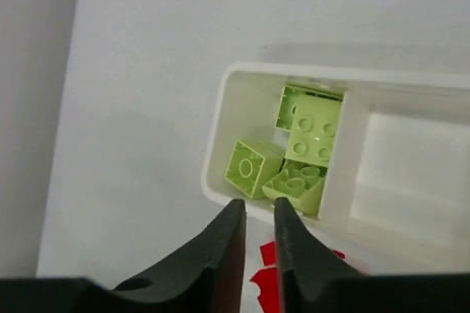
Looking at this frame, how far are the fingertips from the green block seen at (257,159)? 13.1 cm
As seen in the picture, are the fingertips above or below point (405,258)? above
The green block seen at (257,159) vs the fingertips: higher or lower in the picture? higher
